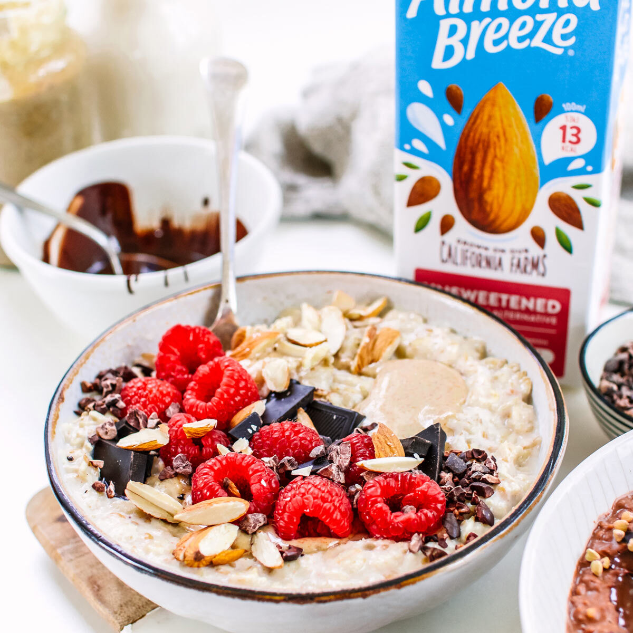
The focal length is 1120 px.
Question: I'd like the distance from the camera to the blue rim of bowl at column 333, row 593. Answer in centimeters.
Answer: approx. 29.0 cm

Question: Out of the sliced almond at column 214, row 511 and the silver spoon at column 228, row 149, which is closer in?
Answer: the sliced almond

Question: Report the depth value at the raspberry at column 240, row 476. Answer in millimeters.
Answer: approx. 334 mm

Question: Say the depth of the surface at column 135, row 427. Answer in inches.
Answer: approx. 14.1 in

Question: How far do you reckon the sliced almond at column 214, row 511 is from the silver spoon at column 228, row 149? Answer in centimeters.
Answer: approx. 17.1 cm

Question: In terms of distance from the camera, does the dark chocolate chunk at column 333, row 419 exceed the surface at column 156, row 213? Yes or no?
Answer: no

